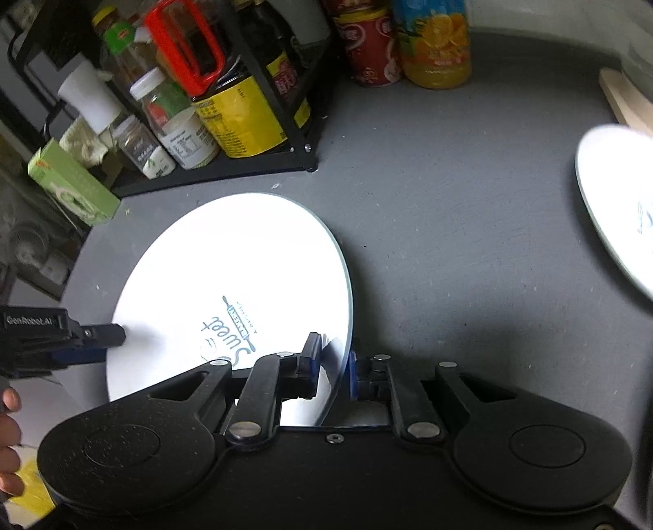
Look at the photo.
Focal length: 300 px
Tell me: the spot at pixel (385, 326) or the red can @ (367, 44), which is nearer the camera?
Between the red can @ (367, 44) and the spot at pixel (385, 326), the nearer to the camera turns out to be the spot at pixel (385, 326).
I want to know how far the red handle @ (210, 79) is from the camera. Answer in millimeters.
Along the camera's viewing axis, the red handle @ (210, 79) is 197 millimeters out.
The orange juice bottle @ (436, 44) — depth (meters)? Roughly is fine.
In this image, the depth of the orange juice bottle @ (436, 44) is roughly 0.22 meters.
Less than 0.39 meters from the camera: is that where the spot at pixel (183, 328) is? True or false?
True.
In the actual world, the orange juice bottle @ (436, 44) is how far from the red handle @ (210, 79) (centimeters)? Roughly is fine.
The 3D distance between the orange juice bottle @ (436, 44) and the red handle @ (210, 79) comes to 21 centimeters.
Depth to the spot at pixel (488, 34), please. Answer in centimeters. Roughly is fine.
The z-distance from the camera to the spot at pixel (488, 34) is 28 centimeters.
